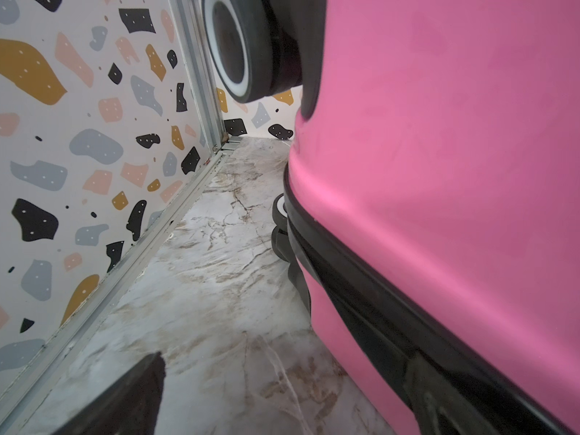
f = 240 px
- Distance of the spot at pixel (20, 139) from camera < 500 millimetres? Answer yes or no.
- Yes
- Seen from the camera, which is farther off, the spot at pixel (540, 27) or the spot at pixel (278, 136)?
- The spot at pixel (278, 136)
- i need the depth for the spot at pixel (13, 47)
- 213 millimetres
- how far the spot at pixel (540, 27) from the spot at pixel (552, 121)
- 15 millimetres
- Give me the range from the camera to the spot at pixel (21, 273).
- 227 millimetres
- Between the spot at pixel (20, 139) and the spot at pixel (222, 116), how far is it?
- 313 millimetres
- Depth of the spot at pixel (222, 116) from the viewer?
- 489 millimetres
